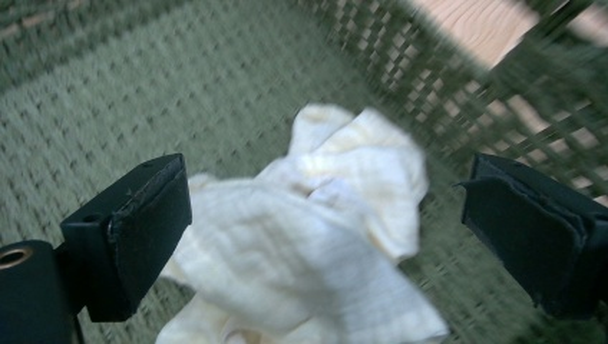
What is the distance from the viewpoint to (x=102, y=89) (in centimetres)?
20.2

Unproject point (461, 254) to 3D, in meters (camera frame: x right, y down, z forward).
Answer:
(0.085, 0.045, 0.169)

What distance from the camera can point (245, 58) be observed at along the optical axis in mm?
211

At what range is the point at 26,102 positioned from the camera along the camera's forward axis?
0.649 ft

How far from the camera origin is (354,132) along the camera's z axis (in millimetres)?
174

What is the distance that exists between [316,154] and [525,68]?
96 mm

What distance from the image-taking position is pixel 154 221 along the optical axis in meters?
0.075

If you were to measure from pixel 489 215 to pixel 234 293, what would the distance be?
10.7cm

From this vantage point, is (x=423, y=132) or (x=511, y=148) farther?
(x=423, y=132)

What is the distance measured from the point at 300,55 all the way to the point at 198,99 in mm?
74

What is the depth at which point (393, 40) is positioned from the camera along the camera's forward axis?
16.3cm

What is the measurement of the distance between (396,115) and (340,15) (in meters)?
0.071

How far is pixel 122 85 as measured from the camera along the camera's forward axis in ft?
0.666

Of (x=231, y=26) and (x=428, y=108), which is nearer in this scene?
(x=428, y=108)

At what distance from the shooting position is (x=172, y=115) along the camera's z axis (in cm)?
19.6

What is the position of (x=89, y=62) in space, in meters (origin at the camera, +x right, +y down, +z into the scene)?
(-0.145, -0.074, 0.209)

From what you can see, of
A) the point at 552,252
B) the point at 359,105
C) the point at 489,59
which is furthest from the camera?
the point at 489,59
